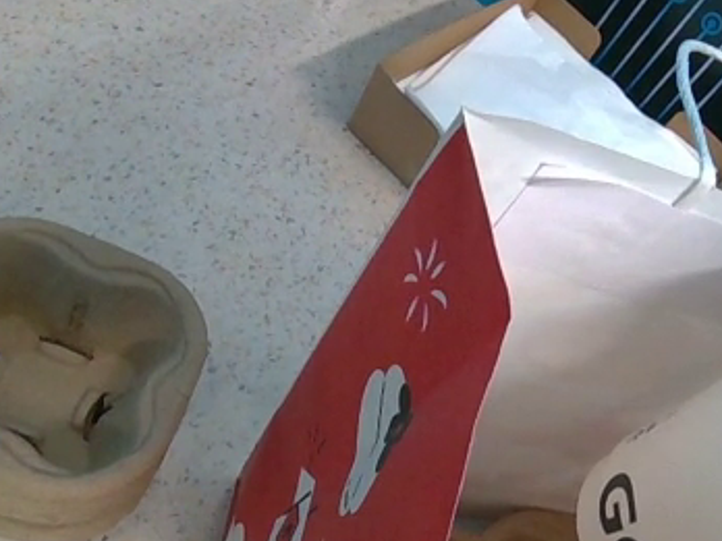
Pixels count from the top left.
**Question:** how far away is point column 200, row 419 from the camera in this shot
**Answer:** ~400 mm

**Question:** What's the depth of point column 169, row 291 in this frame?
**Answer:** ~332 mm

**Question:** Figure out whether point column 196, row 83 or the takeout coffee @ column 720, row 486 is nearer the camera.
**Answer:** the takeout coffee @ column 720, row 486

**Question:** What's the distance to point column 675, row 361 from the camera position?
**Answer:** ~270 mm

